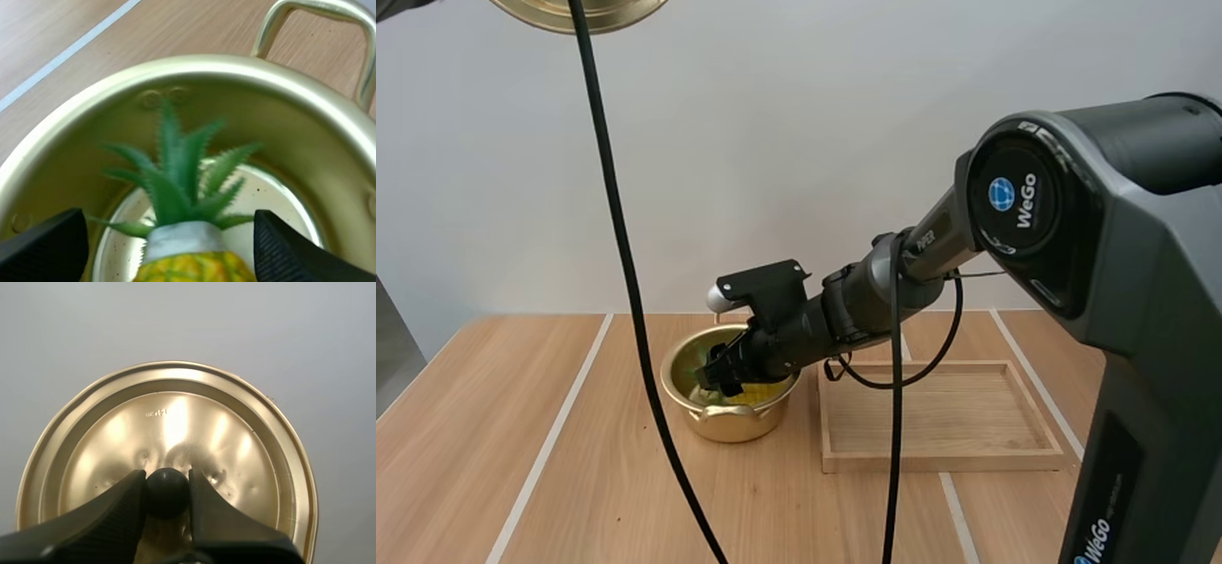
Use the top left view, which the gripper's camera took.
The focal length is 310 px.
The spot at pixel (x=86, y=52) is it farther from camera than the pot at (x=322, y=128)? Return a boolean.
true

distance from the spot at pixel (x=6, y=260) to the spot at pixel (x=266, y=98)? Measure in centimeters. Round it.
11 cm

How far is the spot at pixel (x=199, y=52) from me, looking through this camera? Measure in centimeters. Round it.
The camera is 25 cm from the spot at pixel (x=199, y=52).

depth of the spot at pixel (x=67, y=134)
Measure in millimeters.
Its depth is about 142 mm.

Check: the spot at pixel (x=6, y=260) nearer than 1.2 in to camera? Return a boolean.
false

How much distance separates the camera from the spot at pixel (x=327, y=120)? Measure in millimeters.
That's 115 mm.

